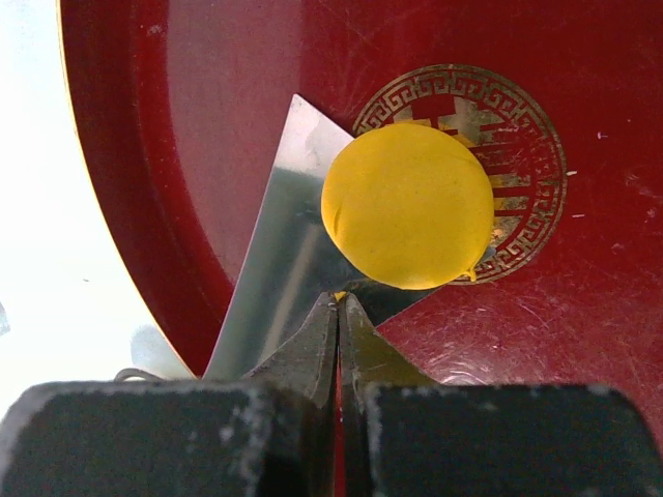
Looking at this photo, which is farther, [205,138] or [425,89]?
[205,138]

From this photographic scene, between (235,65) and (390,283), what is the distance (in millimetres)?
98

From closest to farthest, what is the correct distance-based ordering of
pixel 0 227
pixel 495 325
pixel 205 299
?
1. pixel 495 325
2. pixel 205 299
3. pixel 0 227

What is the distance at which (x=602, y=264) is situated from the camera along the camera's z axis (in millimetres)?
125

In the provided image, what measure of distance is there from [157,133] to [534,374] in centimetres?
17.9

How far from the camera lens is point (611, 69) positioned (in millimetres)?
106

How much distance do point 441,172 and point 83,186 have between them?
0.691ft

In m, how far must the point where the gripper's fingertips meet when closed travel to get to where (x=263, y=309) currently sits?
0.047

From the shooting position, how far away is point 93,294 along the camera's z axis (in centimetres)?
29.1

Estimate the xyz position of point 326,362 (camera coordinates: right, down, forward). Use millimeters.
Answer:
(-1, 23, 88)

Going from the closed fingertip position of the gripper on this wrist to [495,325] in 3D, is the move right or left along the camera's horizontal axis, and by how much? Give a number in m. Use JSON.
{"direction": "right", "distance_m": 0.053}

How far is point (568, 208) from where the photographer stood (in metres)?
0.124

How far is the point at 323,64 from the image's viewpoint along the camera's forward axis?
0.145 m

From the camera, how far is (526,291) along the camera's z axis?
5.49 inches

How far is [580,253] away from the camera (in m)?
0.127

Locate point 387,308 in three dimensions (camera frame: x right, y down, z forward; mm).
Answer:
(20, 21, 160)

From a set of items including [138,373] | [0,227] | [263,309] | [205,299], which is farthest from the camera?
[0,227]

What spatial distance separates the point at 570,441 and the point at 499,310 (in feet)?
0.400

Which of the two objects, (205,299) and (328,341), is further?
(205,299)

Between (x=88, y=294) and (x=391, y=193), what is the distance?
0.251 meters

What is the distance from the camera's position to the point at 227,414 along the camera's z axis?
3.3 centimetres

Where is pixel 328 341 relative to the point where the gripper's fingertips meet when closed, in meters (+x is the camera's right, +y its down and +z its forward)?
(-0.003, 0.003, -0.049)

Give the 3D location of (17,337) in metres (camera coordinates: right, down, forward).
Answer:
(-0.278, 0.078, 0.395)

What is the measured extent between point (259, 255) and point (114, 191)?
0.076 meters

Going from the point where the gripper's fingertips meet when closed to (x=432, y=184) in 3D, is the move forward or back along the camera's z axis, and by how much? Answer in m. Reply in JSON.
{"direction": "back", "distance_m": 0.028}

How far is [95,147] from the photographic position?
190mm
